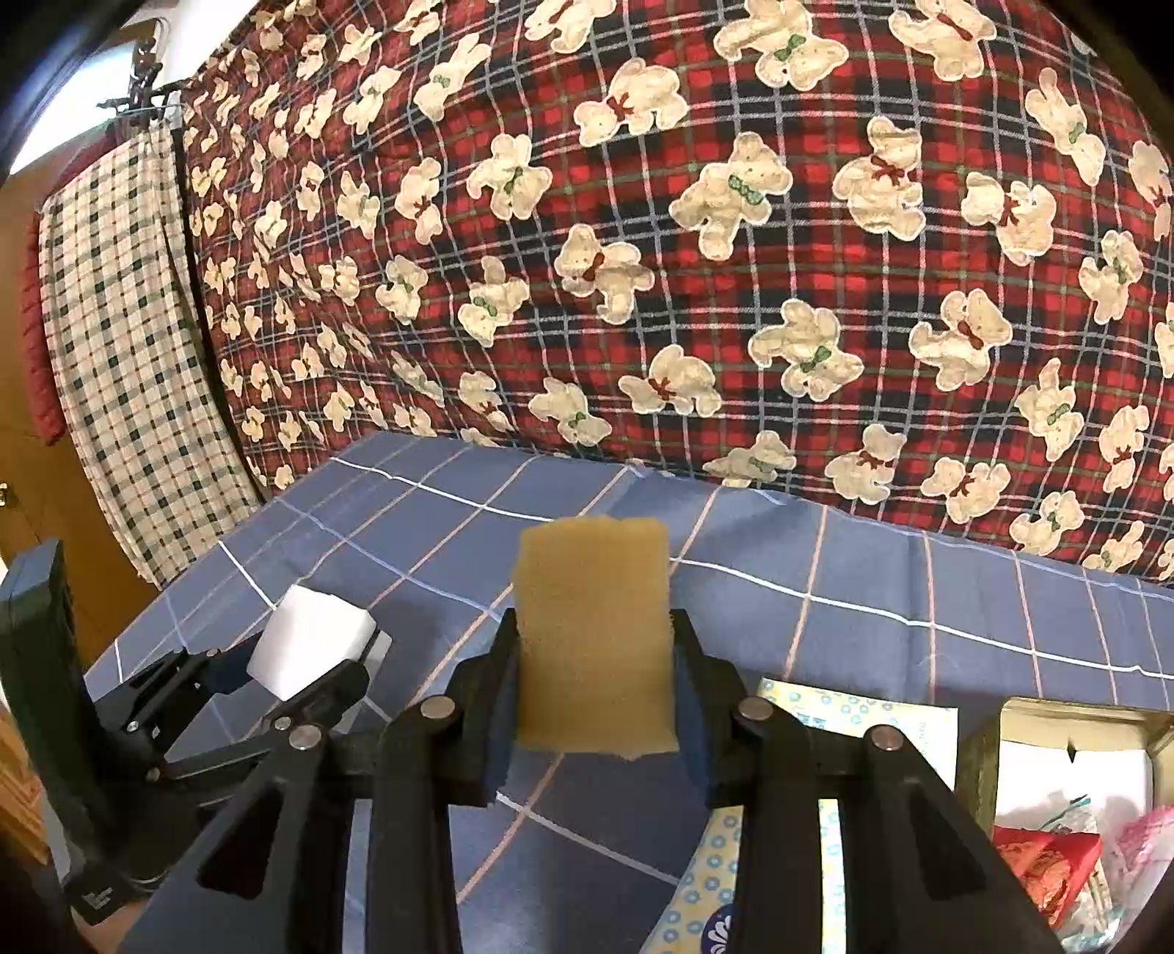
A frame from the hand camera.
**In the real world, how wide is the yellow sponge?
A. 2.5 cm
B. 5.5 cm
C. 3.7 cm**
C

**Checking: how far is the white foam block near <312, 630> from my camera right now?
A. 33.0 cm
B. 132.3 cm
C. 16.5 cm
D. 66.1 cm**
C

